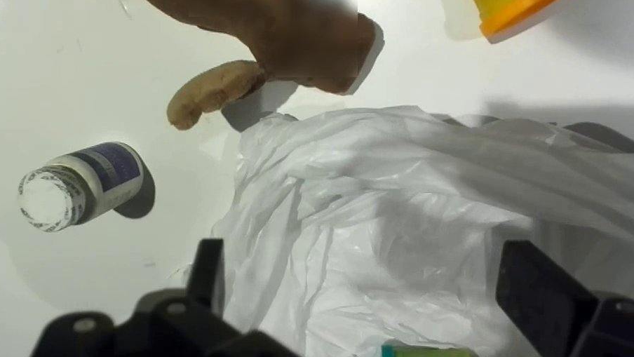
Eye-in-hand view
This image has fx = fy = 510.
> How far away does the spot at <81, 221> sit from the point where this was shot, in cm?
31.8 centimeters
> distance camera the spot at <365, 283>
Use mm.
357 millimeters
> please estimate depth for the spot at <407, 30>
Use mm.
320 millimeters
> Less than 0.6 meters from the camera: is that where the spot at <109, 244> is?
yes
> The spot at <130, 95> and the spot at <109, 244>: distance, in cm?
12.2 centimeters
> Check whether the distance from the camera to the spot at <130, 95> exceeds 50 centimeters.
no
